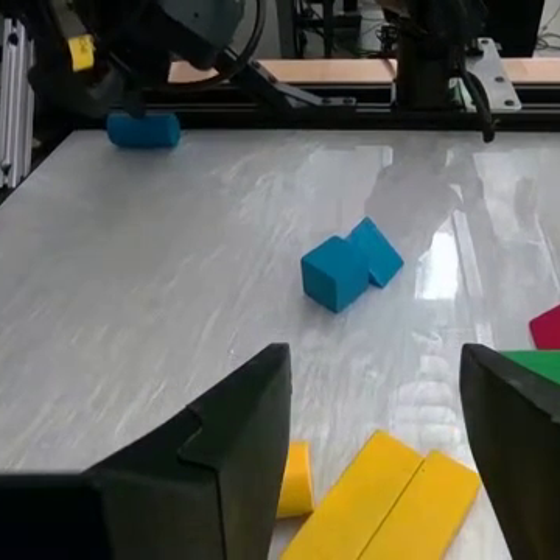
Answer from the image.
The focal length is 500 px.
How far left or right of the fingertips is the yellow blocks seen at 377,486?
Answer: right by 1.3 cm
how far forward along the gripper's axis is the yellow blocks seen at 377,486 relative to the finger tips
a: 1.1 cm
b: 2.1 cm
c: 4.0 cm
d: 7.4 cm
Answer: d
Up or down, going by the wrist camera, to point the end effector at the yellow blocks seen at 377,486?
a: up
b: down
Answer: b
